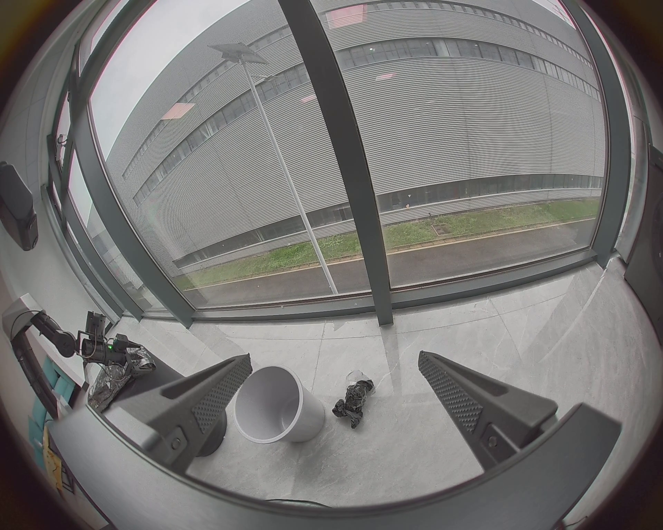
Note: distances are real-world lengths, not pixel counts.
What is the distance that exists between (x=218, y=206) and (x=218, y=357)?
81.1cm

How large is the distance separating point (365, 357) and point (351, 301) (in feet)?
0.921

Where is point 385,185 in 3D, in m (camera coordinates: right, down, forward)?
(0.174, -0.259, 0.532)

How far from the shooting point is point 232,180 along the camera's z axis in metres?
0.582

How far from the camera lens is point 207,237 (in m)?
0.760

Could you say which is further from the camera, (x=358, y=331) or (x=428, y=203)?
(x=358, y=331)

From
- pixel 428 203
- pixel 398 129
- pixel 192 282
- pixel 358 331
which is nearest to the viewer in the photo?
pixel 398 129

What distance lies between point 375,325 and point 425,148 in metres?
0.697

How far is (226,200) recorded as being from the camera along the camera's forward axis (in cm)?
63.3

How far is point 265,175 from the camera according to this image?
56.4 cm

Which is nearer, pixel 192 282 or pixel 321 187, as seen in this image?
pixel 321 187

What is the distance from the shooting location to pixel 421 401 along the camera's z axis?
1.496ft

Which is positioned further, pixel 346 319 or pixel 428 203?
pixel 346 319

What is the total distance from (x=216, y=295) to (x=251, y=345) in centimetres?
44.0

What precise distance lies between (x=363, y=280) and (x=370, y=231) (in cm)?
35.6

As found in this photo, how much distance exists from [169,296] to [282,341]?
3.285 feet

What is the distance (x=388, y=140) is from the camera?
445 mm

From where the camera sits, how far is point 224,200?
63.3 centimetres

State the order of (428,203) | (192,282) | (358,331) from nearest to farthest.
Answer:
(428,203)
(358,331)
(192,282)

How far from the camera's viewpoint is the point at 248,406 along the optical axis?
0.432 meters

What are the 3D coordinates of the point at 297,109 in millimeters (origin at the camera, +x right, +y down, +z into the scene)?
(-103, -477, 428)

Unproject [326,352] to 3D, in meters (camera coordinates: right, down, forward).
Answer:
(-0.019, 0.369, 0.720)

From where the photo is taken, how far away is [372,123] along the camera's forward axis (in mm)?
422
